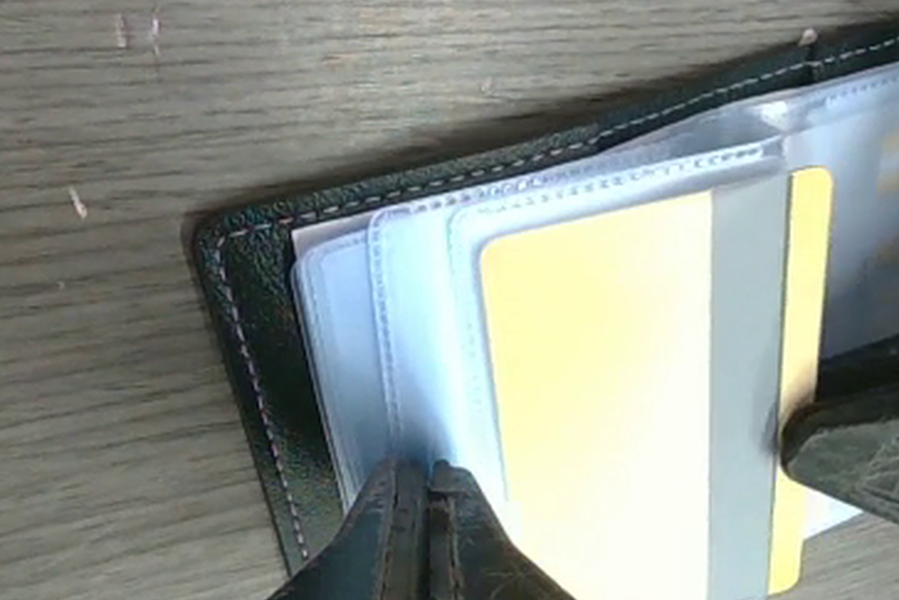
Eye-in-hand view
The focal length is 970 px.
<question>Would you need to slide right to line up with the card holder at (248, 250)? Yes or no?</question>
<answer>no</answer>
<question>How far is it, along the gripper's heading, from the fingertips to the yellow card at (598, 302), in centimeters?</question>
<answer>approx. 1.9 centimeters</answer>
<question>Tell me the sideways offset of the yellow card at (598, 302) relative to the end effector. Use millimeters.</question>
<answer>27 millimeters to the right</answer>
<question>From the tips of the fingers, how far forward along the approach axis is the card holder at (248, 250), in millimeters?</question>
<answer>approx. 13 millimeters</answer>
